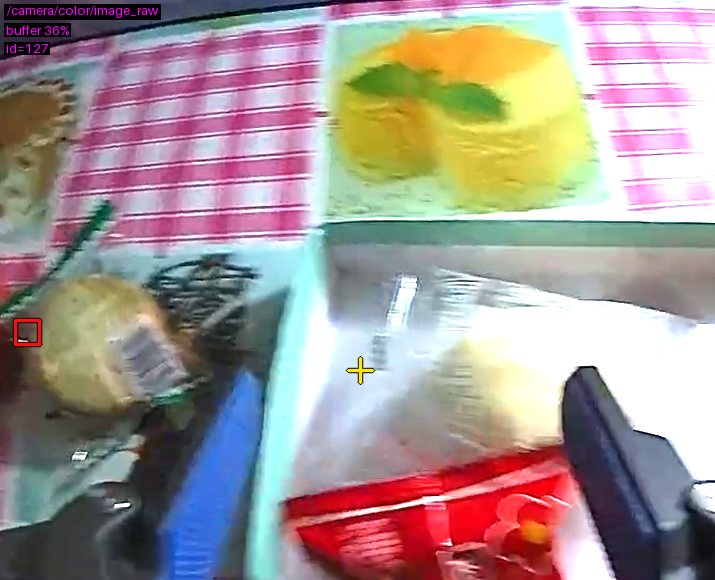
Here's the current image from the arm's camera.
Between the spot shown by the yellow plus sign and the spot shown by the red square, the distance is 13 cm.
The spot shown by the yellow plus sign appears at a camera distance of 22 cm.
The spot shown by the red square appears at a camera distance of 22 cm.
